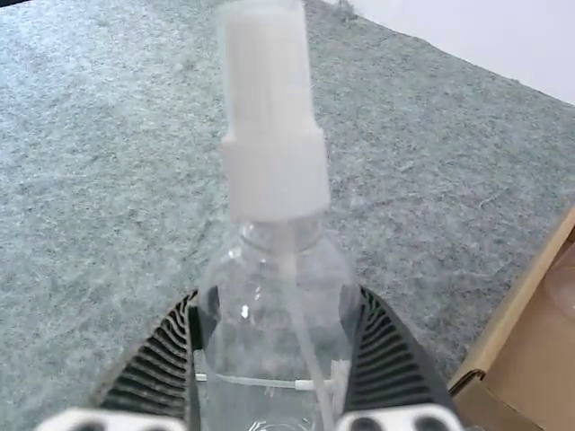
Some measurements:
Question: What's nearer the camera in this picture, the spot at pixel (103,280) or the spot at pixel (283,326)?
Answer: The spot at pixel (283,326), it seems.

Question: What's nearer the camera in this picture, the spot at pixel (375,395) or the spot at pixel (25,299)?
Answer: The spot at pixel (375,395), it seems.

Question: Which is farther from the spot the photo was taken from, the spot at pixel (188,228) or the spot at pixel (62,339)?
Answer: Probably the spot at pixel (188,228).

Question: Estimate how far the spot at pixel (103,280) lies from the spot at pixel (62,339) in the physical scene.
Answer: Best guess: 0.041 m.

Question: From this vantage point, how far off is the spot at pixel (101,294)?
Answer: The depth is 0.256 m.

